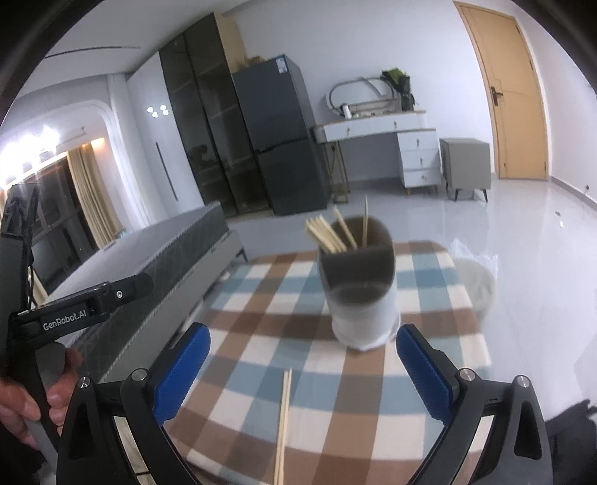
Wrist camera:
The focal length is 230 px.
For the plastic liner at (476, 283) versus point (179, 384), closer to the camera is point (179, 384).
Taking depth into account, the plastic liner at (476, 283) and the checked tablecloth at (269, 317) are 23.8 inches apart.
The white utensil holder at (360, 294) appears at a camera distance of 11.7 inches.
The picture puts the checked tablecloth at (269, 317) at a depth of 18.0 inches.
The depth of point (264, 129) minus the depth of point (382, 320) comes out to 51.6 inches.
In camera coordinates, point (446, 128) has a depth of 63.7 inches.
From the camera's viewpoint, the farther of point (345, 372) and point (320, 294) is point (320, 294).
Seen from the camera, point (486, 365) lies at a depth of 9.0 inches.
